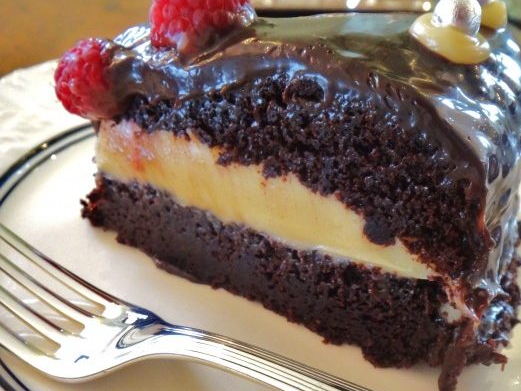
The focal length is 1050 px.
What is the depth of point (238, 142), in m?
0.241
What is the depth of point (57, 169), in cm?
28.8
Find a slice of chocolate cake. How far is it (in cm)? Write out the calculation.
Position in the image: (320, 162)
Opposite edges: (60, 66), (516, 238)
Apparent span = sqrt((516 - 60)**2 + (238 - 66)**2) = 487 px
Real span ~ 10.8 cm
Distance = focal length * real span / apparent span = 1050 * 10.8 / 487 = 23.3 cm
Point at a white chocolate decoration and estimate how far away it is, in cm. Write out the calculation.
Position in the image: (453, 30)
Opposite edges: (428, 13), (487, 57)
Apparent span = sqrt((487 - 428)**2 + (57 - 13)**2) = 74 px
Real span ~ 1.5 cm
Distance = focal length * real span / apparent span = 1050 * 1.5 / 74 = 21.3 cm
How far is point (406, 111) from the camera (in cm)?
21.3
